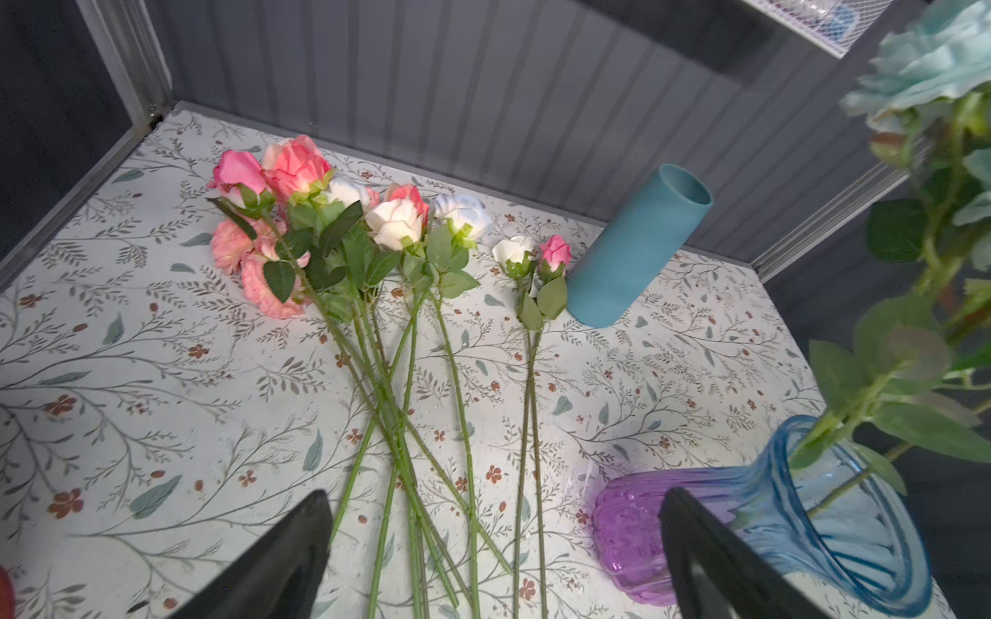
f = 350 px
Suppose scene points in front of the lens get negative z values. Which object's z is the minimum of the two, the pink ruffled bloom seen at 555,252 or the vase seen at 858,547?

The pink ruffled bloom

If the arm was aimed at the vase but stopped at the matte teal cylinder seen at 655,222, on which side of its target did it miss, right or left?

Left

If a torch held at the camera lights two identical objects, which ends up lit more strongly, the pink rose seen at 294,164 or the vase?

The vase

To slide the matte teal cylinder seen at 655,222 away from the centre of the photo, which side of it should you push on, right or left?

Left

To place a cup beside the vase on the side away from the pink ruffled bloom, should it go right or left of the vase in the image?

Right

Someone faces the lens and wants the pink rose seen at 294,164. Starting from the pink ruffled bloom, which way should they reach, their left or right?

Right

